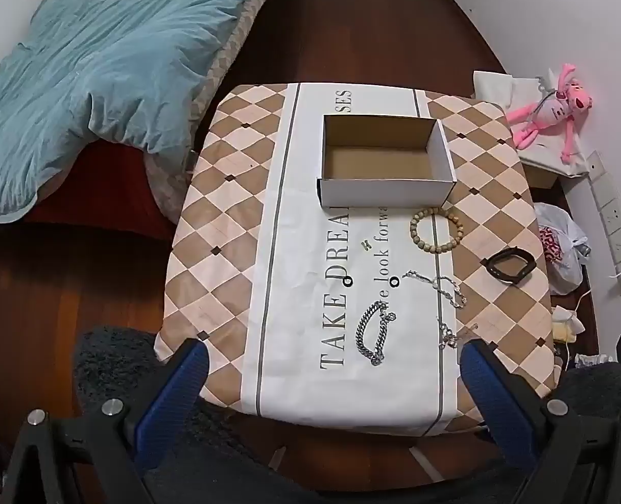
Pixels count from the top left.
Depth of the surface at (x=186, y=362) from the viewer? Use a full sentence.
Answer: The surface at (x=186, y=362) has a depth from the camera of 93 millimeters.
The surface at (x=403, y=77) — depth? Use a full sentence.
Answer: The distance between the lens and the surface at (x=403, y=77) is 1180 millimeters.
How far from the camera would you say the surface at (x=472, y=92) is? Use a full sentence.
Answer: The surface at (x=472, y=92) lies at roughly 1141 millimeters from the camera.
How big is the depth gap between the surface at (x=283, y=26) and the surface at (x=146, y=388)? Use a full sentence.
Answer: The surface at (x=283, y=26) is farther from the camera than the surface at (x=146, y=388) by 1332 millimeters.
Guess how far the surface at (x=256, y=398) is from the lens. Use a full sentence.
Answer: Along the camera's viewing axis, the surface at (x=256, y=398) is 353 millimeters out.
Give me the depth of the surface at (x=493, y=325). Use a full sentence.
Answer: The image puts the surface at (x=493, y=325) at a depth of 361 millimeters.
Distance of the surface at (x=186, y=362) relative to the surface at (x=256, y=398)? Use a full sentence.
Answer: Measured point to point, the surface at (x=256, y=398) and the surface at (x=186, y=362) are 298 millimeters apart.
